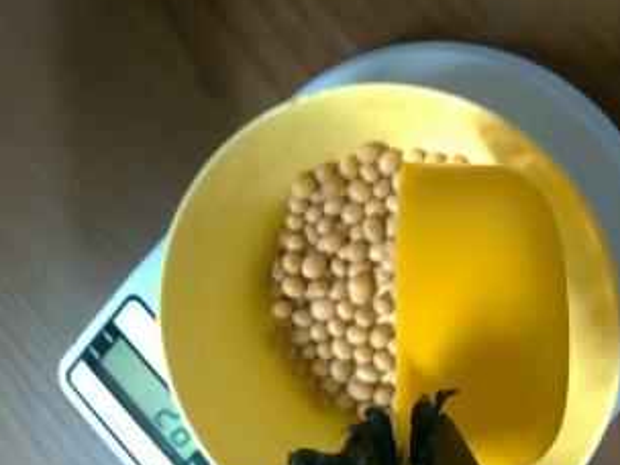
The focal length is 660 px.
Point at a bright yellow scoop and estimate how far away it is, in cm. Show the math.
Pixel: (482, 268)
Edge pixels: (398, 321), (567, 321)
Span in the image = 567 - 398 = 169 px
Actual span ≈ 3.2 cm
Distance = focal length × actual span / span in the image = 660 × 3.2 / 169 = 12.5 cm
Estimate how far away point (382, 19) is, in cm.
24.1
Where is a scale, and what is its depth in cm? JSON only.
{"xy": [115, 382], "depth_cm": 26.1}
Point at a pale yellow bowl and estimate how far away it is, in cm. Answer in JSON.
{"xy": [255, 419], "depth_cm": 19.2}
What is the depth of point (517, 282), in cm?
12.1
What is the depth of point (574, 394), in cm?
16.2
